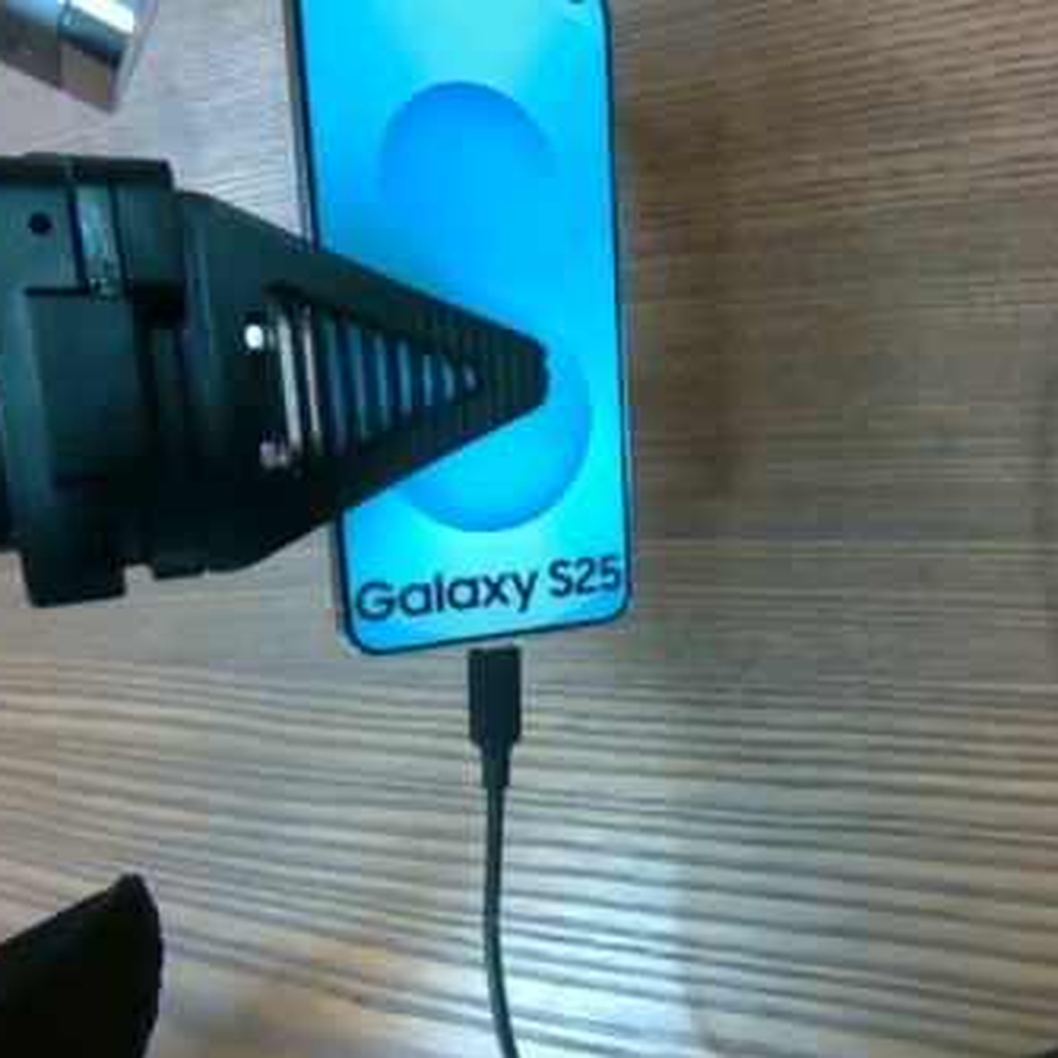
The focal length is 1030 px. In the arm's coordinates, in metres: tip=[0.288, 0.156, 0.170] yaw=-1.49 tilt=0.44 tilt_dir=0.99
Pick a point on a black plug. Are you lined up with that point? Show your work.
Black plug: at (492, 663)
Spot straight below the gripper: (909, 598)
Gap right in the image ~ -0.090 m
Gap up in the image ~ -0.014 m
Image right, in the arm's axes = (cos(yaw), sin(yaw)) = (cos(-1.49), sin(-1.49)) = (0.081, -0.997)
Image up, in the arm's axes = (-sin(yaw), cos(yaw)) = (0.997, 0.081)
Move = gap right * image right + gap up * image up = -0.090 * (0.081, -0.997) + (-0.014) * (0.997, 0.081) = (-0.021, 0.089) m
Goal = tip + move = (0.288, 0.156) + (-0.021, 0.089) = (0.267, 0.245) m
Length of the move = sqrt((-0.021)**2 + 0.089**2) = 0.091 m
Lined up (within 0.02 m)? 0.091 >= 0.02, so no
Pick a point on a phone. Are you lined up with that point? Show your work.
Phone: at (457, 90)
Spot straight below the gripper: (909, 598)
Gap right in the image ~ -0.087 m
Gap up in the image ~ 0.112 m
Image right, in the arm's axes = (cos(yaw), sin(yaw)) = (cos(-1.49), sin(-1.49)) = (0.081, -0.997)
Image up, in the arm's axes = (-sin(yaw), cos(yaw)) = (0.997, 0.081)
Move = gap right * image right + gap up * image up = -0.087 * (0.081, -0.997) + 0.112 * (0.997, 0.081) = (0.105, 0.096) m
Goal = tip + move = (0.288, 0.156) + (0.105, 0.096) = (0.393, 0.252) m
Length of the move = sqrt(0.105**2 + 0.096**2) = 0.142 m
Lined up (within 0.02 m)? 0.142 >= 0.02, so no
